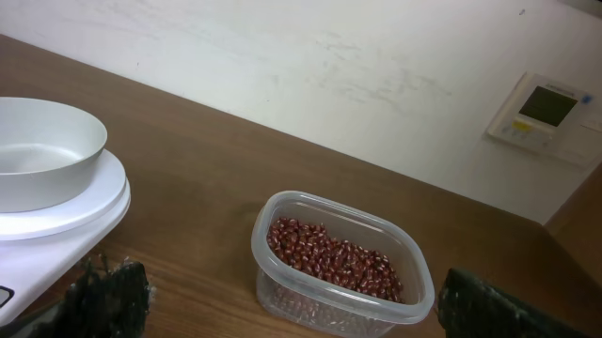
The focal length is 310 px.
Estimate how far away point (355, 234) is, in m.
0.323
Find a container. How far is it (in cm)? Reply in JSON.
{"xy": [53, 136], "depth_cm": 29.4}
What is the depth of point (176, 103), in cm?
57.6
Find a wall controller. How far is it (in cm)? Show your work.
Location: (546, 121)
Edge pixels: (539, 153), (565, 85)
Apparent size = sqrt((565 - 539)**2 + (153 - 85)**2) = 73 px
True size ~ 13.0 cm
Depth = focal length * true size / apparent size = 310 * 13.0 / 73 = 55.2 cm
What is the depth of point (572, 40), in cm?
50.3
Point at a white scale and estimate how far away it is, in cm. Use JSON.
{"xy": [51, 235], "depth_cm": 23.7}
